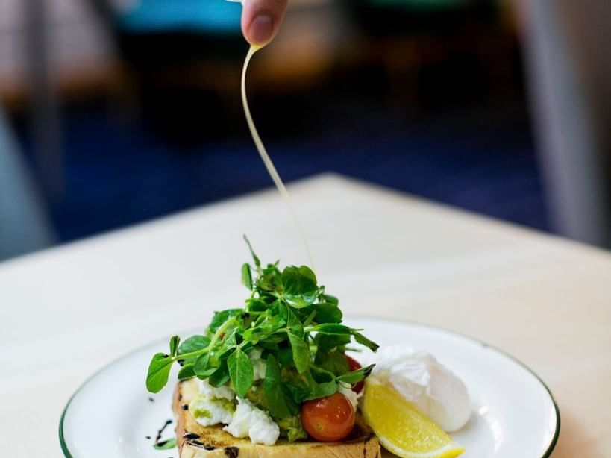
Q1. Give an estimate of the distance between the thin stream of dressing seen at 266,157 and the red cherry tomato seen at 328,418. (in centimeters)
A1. Approx. 13.7 cm

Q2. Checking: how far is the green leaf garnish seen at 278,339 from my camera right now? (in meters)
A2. Approx. 0.658 m

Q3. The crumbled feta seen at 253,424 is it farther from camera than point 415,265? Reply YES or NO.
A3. NO

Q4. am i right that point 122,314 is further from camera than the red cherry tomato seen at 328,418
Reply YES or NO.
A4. YES

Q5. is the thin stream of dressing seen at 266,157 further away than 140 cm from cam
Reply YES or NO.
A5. NO

